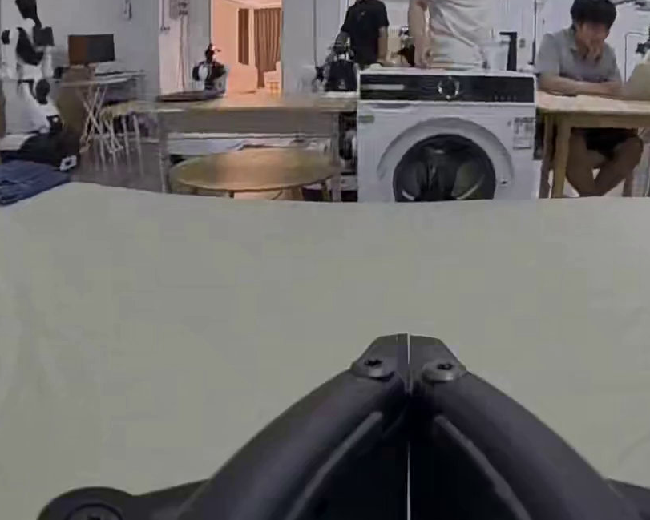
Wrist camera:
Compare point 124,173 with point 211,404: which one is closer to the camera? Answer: point 211,404
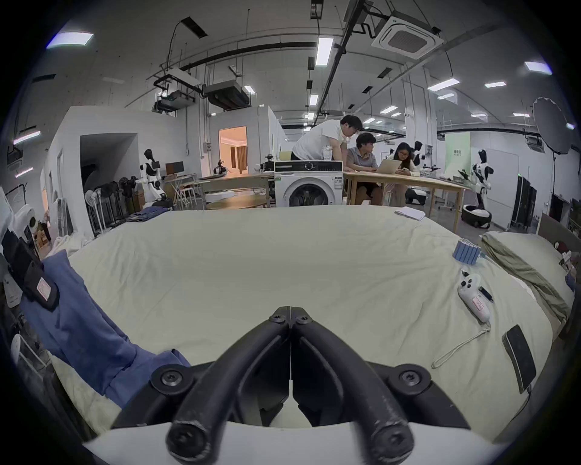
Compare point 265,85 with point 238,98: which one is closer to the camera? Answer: point 238,98
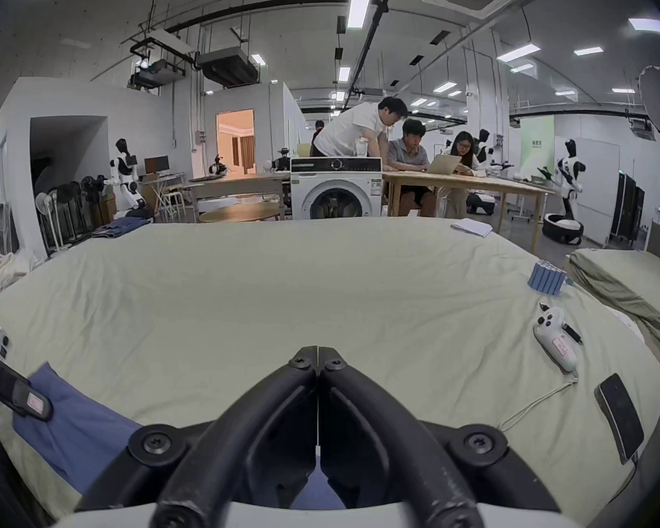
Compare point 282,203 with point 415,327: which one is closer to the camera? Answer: point 415,327
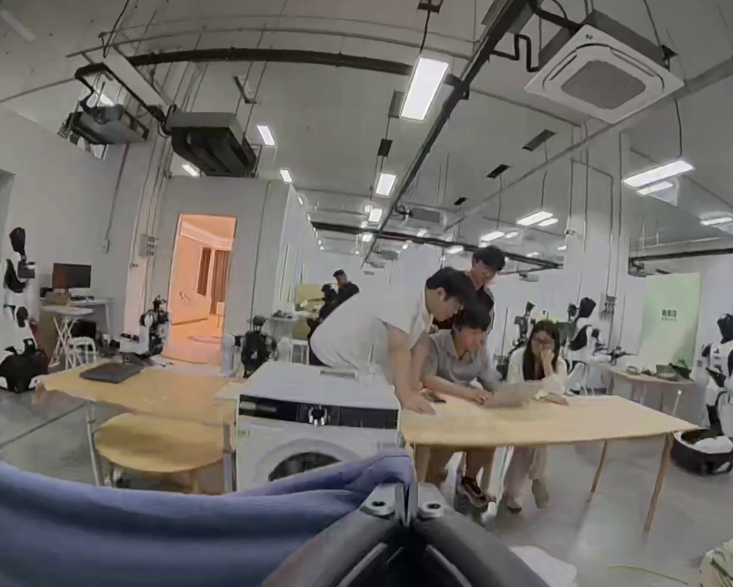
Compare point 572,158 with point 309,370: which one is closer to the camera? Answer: point 309,370
